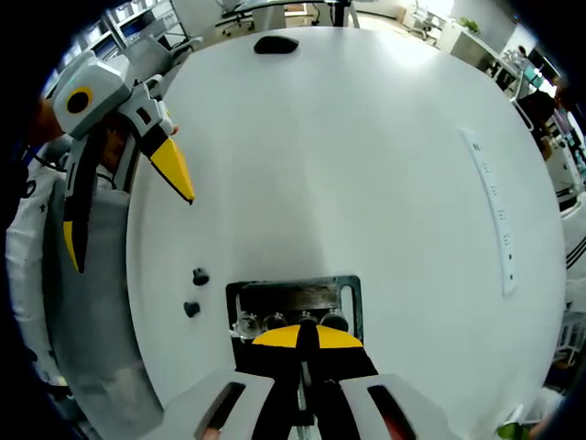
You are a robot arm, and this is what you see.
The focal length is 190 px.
> So which is further, the spot at x=319, y=291 or the spot at x=309, y=237?
[a] the spot at x=319, y=291
[b] the spot at x=309, y=237
[b]
> So which is further, the spot at x=388, y=314 or the spot at x=382, y=123?
[a] the spot at x=382, y=123
[b] the spot at x=388, y=314
[a]
> What's the distance to the spot at x=428, y=188 from the camera position?
[a] 129.0 centimeters
[b] 20.6 centimeters
[c] 70.0 centimeters
[d] 37.9 centimeters
[b]
> please estimate depth for the spot at x=200, y=242
[a] 97.4 centimeters
[b] 44.3 centimeters
[c] 20.1 centimeters
[d] 214.3 centimeters
[c]
> what depth is the spot at x=395, y=182 at
[a] 38.8 centimeters
[b] 11.1 centimeters
[c] 72.6 centimeters
[d] 20.8 centimeters
[d]
> Could you work out the distance between the spot at x=309, y=237 and the spot at x=382, y=123?
[a] 19.3 centimeters
[b] 27.3 centimeters
[a]
